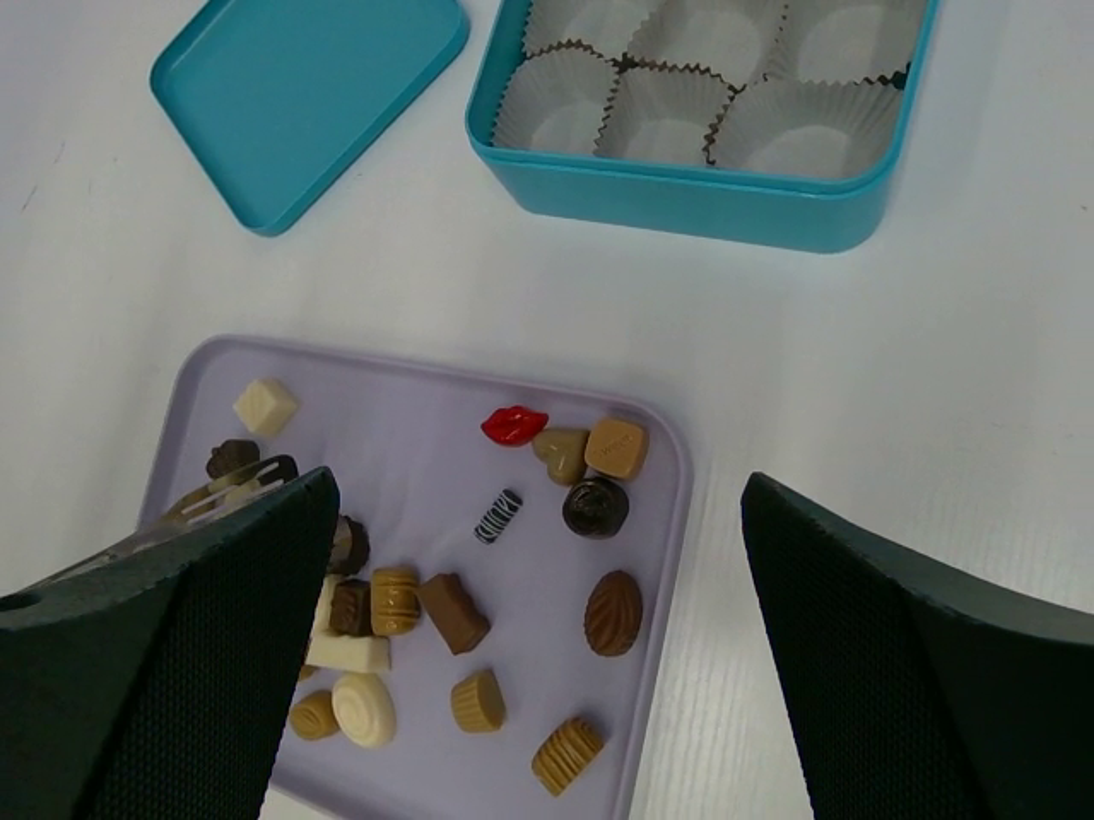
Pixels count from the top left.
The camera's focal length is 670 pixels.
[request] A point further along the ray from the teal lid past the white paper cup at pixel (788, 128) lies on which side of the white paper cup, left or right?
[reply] right
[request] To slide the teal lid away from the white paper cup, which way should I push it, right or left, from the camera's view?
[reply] left
